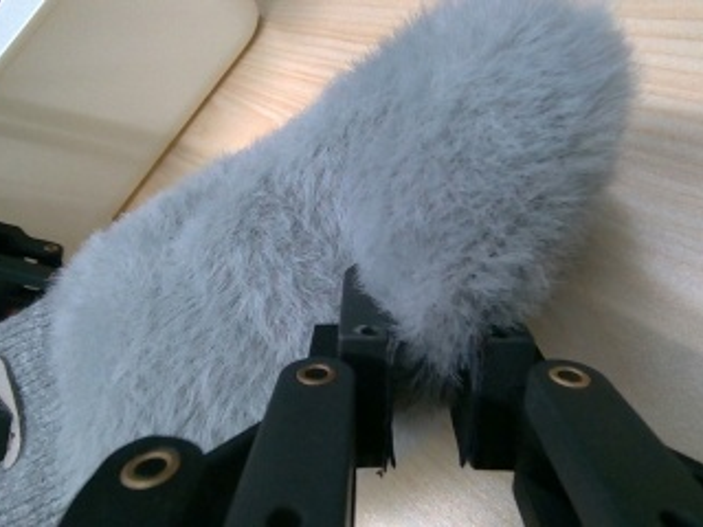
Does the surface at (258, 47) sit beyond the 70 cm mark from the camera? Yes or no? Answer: no
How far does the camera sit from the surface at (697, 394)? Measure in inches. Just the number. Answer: 3.9
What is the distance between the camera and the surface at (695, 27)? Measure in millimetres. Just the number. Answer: 137
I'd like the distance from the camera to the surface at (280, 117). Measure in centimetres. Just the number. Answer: 25.1
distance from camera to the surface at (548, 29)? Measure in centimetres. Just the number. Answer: 8.5
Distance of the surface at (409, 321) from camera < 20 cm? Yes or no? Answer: yes
